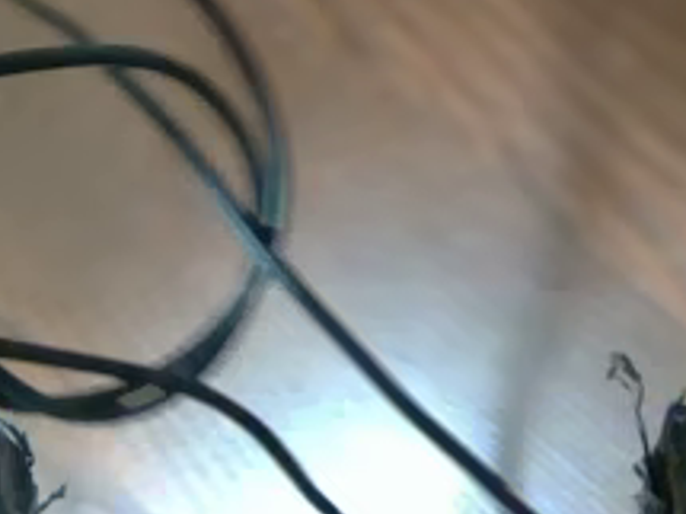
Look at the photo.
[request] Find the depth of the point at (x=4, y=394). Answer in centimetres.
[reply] The depth is 46.0 cm.
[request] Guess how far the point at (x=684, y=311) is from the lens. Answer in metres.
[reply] 0.340 m, roughly.
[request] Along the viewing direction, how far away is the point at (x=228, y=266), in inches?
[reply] The camera is 16.3 in from the point at (x=228, y=266).
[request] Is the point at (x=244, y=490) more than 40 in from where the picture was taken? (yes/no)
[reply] no
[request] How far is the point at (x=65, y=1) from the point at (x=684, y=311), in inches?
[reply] Around 11.7 in, point to point.
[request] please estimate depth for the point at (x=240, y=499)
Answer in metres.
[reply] It's about 0.406 m away.
